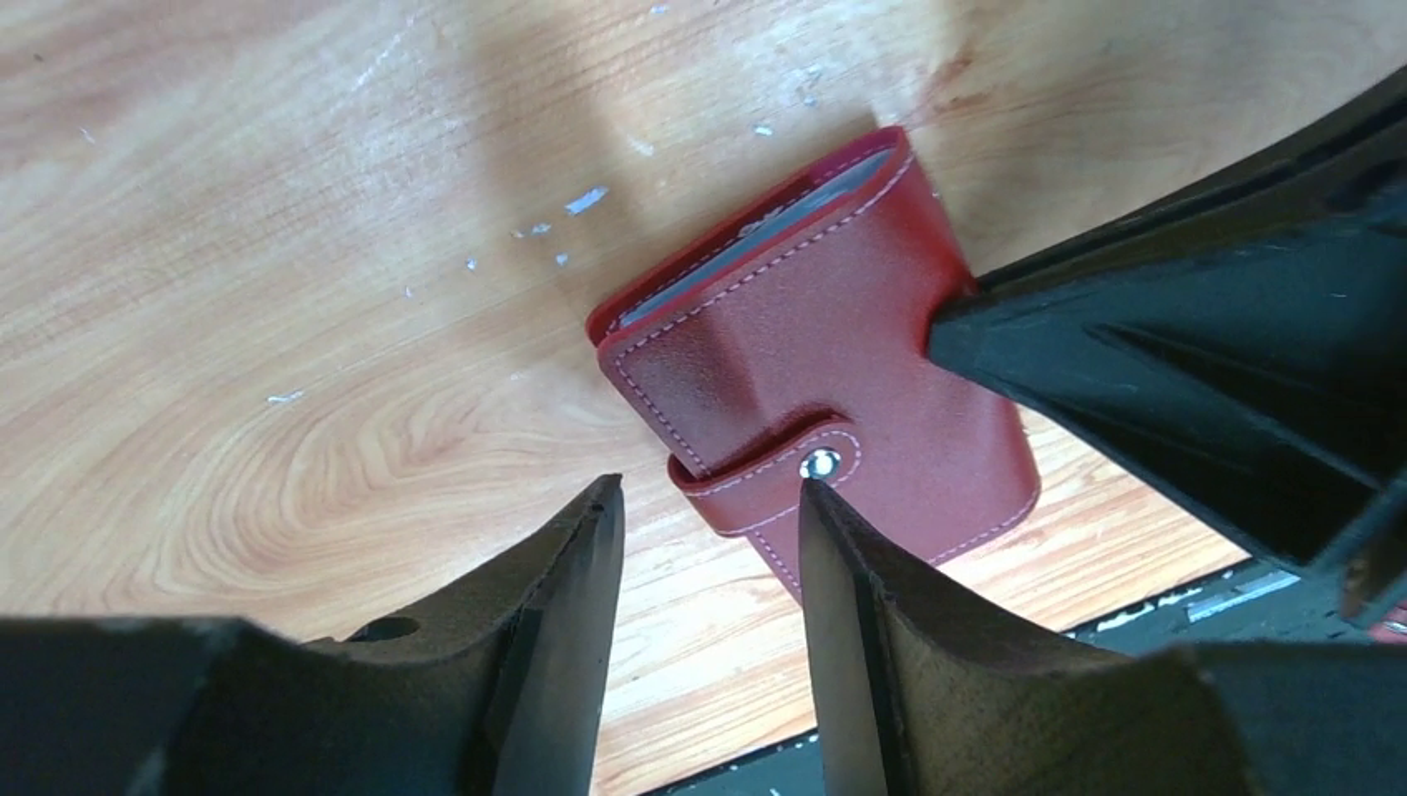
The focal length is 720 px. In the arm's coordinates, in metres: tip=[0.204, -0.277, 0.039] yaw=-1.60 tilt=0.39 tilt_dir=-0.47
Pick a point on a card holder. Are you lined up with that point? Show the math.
Card holder: pixel (759, 340)
Where the gripper would land: (699, 453)
Offset right in the picture ≈ 0.012 m
Offset up in the picture ≈ 0.027 m
Picture right, in the arm's axes = (cos(yaw), sin(yaw)) = (cos(-1.60), sin(-1.60)) = (-0.029, -1.000)
Picture up, in the arm's axes = (-sin(yaw), cos(yaw)) = (1.000, -0.029)
Move = offset right · picture right + offset up · picture up = 0.012 · (-0.029, -1.000) + 0.027 · (1.000, -0.029) = (0.027, -0.013) m
New position = tip + move = (0.204, -0.277) + (0.027, -0.013) = (0.231, -0.290) m
Length of the move = √(0.027² + (-0.013)²) = 0.030 m
Lined up (within 0.02 m)? 0.030 ≥ 0.02, so no
